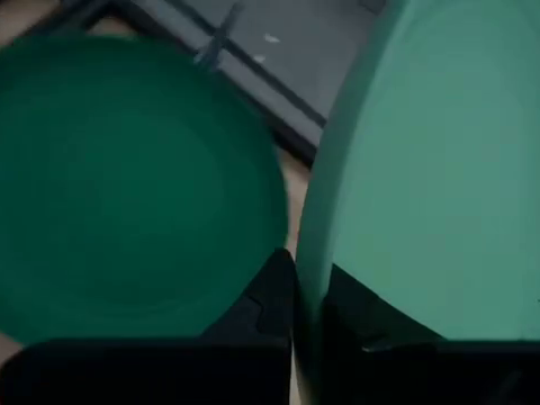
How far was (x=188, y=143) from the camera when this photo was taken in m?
0.321

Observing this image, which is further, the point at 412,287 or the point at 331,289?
the point at 412,287

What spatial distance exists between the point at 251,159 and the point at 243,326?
286 mm

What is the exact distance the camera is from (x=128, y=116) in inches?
11.75

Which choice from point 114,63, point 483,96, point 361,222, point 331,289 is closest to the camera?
point 331,289

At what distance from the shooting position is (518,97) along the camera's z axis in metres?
0.152

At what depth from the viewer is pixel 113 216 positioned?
10.89 inches

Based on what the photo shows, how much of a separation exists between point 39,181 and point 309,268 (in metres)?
0.245

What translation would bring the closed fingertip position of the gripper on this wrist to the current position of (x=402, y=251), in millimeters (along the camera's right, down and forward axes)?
(39, -2, 24)

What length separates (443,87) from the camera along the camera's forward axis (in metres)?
0.129

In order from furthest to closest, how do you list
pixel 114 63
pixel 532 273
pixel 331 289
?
1. pixel 114 63
2. pixel 532 273
3. pixel 331 289

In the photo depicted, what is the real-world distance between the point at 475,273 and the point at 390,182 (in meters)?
0.071

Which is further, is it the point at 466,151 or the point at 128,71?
the point at 128,71

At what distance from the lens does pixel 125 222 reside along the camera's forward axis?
28.0 centimetres

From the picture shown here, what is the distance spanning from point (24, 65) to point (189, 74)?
123 mm

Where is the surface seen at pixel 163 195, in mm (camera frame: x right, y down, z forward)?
(-88, -6, 302)

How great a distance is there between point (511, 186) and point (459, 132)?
0.047 metres

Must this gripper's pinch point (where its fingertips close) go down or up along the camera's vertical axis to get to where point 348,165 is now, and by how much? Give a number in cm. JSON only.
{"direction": "up", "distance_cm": 2.8}

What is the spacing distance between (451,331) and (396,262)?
0.051 meters

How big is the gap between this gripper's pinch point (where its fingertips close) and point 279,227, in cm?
22.0

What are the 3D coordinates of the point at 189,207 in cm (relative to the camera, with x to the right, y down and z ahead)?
(-6.9, 0.4, 31.1)

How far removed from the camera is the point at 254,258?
12.44 inches

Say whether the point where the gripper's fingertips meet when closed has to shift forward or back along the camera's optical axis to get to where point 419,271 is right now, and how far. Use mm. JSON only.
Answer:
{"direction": "forward", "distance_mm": 30}

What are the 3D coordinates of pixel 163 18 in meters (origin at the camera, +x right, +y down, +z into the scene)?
(-0.106, -0.184, 0.363)

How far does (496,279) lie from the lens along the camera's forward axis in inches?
6.61

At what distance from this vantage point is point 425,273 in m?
0.142
